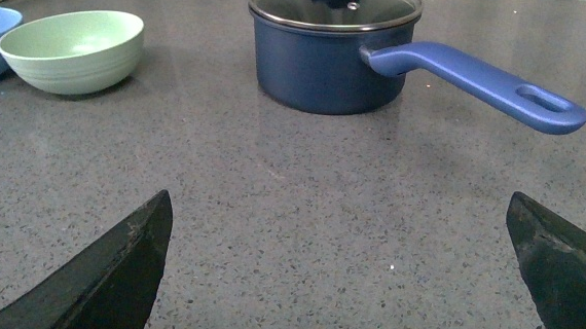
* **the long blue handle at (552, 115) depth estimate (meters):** 0.211
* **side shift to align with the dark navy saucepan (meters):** 0.023 to the right
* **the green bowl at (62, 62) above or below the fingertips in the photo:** above
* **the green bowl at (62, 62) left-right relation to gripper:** left
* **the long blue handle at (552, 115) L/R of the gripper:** right
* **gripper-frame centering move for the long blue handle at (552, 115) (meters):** 0.124 to the right, then 0.038 down
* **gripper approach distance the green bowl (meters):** 0.264
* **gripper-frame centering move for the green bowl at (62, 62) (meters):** 0.223 to the left, then 0.077 down
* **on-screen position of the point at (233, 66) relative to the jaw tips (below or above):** above
